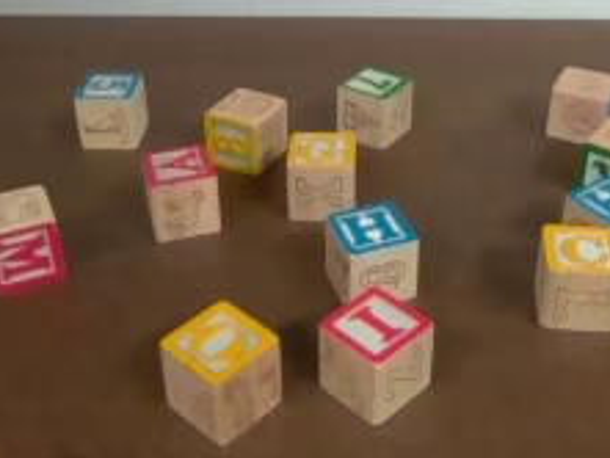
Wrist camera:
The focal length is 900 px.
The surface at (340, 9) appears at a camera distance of 62.4 cm.
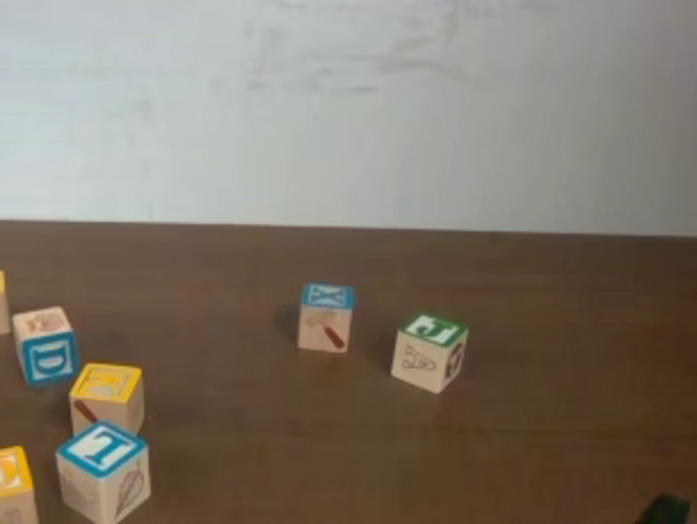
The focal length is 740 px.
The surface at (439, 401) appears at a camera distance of 43.0 cm.
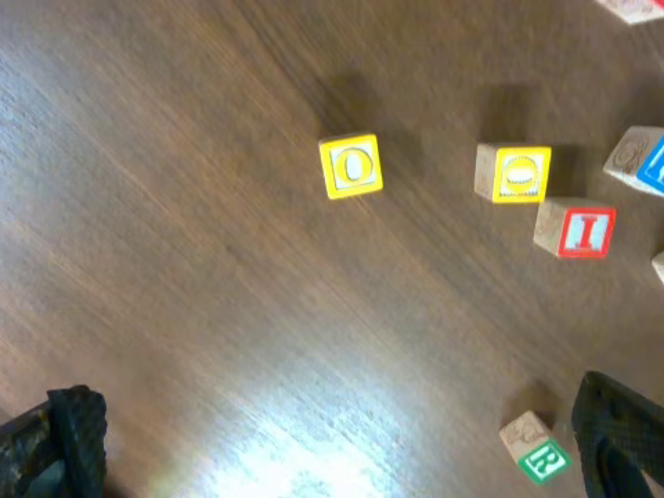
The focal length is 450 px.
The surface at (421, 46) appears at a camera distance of 25.4 cm.
